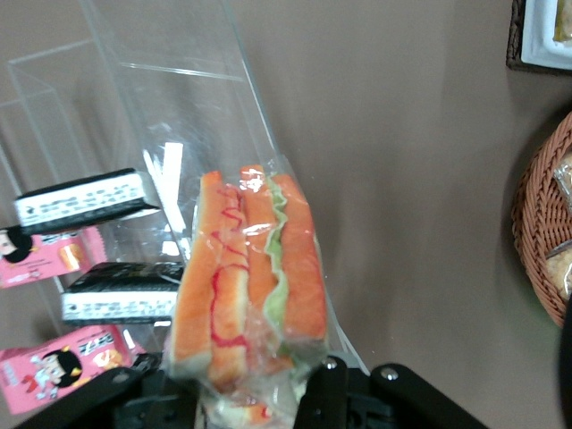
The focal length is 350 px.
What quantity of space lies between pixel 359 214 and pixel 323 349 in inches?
10.90

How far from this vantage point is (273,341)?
0.099m

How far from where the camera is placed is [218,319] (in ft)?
0.334

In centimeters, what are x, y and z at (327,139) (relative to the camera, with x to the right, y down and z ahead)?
(3.9, -7.9, 36.2)

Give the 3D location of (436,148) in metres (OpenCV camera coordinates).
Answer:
(0.160, -0.072, 0.373)

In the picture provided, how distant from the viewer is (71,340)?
0.943ft

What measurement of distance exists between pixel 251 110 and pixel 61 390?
30.6 cm

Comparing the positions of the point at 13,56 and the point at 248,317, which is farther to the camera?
the point at 13,56

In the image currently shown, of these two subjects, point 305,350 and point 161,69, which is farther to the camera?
point 161,69

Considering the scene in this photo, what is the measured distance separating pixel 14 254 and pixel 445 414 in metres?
0.326

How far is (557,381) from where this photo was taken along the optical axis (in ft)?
1.344

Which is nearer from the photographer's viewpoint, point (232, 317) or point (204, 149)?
point (232, 317)

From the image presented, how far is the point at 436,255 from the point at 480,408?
196 millimetres

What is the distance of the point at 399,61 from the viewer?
362 mm

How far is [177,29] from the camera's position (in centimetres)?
33.8

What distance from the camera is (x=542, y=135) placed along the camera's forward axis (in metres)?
0.384

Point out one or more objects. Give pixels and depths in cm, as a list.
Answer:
- sandwich (250, 268): 11.4 cm

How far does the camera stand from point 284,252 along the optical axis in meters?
0.119
